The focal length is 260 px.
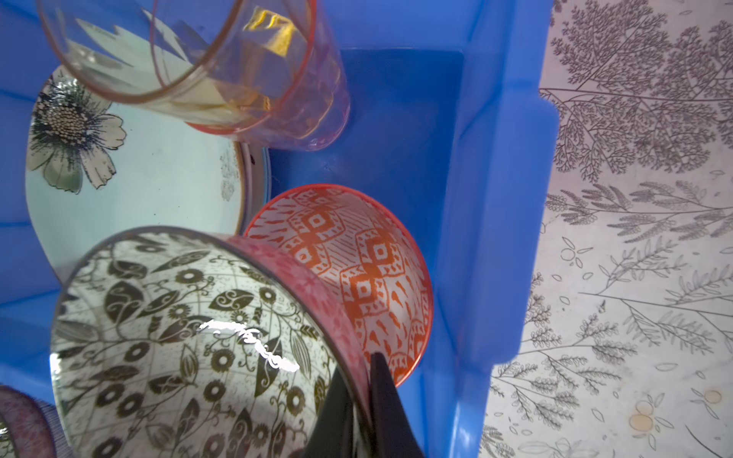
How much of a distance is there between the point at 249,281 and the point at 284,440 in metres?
0.068

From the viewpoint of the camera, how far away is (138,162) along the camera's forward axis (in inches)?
7.97

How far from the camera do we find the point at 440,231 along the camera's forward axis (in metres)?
0.184

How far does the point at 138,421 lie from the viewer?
10.3 cm

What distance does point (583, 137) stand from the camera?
0.167m

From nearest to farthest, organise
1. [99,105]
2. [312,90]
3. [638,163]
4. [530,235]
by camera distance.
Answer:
[530,235] < [312,90] < [638,163] < [99,105]

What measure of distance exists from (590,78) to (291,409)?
0.249m

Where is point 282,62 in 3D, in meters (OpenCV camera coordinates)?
(-0.028, -0.053, 0.090)

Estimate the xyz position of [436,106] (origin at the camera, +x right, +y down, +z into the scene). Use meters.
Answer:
(0.052, -0.076, 0.179)

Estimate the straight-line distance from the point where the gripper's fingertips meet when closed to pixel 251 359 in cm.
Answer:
6.4

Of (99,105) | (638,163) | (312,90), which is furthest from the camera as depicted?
(99,105)

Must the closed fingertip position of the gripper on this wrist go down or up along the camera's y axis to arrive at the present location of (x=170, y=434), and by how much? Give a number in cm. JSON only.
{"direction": "down", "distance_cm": 3.3}

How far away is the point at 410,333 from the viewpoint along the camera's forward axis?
0.120 m

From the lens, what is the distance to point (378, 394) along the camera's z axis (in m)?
0.072

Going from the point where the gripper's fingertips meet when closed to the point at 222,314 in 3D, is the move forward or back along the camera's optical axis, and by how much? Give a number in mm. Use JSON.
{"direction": "forward", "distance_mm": 28}

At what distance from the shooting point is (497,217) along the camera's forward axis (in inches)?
3.57

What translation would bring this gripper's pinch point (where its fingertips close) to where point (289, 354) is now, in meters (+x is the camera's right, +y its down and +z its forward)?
(-0.034, 0.009, 0.031)

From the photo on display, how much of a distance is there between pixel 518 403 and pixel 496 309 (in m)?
0.147

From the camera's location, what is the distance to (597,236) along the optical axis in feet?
0.555

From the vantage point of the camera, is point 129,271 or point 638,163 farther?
point 638,163

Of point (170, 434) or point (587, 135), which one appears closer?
point (170, 434)

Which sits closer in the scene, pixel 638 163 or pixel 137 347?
pixel 137 347

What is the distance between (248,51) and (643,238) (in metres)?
0.237

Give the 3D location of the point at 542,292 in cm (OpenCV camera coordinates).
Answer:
(12.5, 4.5, 17.8)

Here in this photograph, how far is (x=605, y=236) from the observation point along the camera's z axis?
168 millimetres

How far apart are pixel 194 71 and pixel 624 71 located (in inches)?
9.21

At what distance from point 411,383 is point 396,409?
0.128 meters
